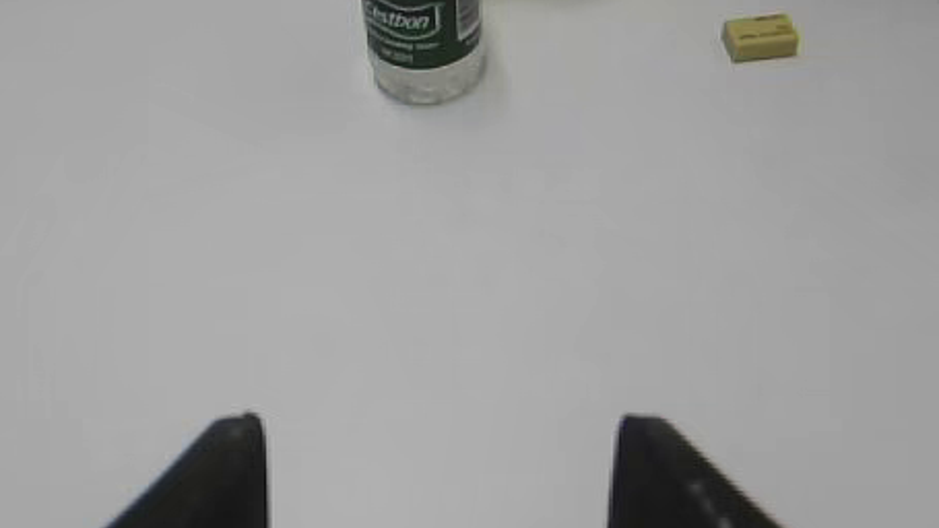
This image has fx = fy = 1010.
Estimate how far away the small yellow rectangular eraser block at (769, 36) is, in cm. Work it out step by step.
Physical size: about 3.5 cm
Edge pixels: (725, 41), (797, 33)
Apparent size = sqrt((797 - 725)^2 + (41 - 33)^2) = 72 px
Depth = focal length * physical size / apparent size = 1010 * 3.5 / 72 = 49.1 cm
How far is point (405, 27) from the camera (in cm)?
47.5
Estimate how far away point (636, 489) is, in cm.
10.4
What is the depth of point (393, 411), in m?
0.40
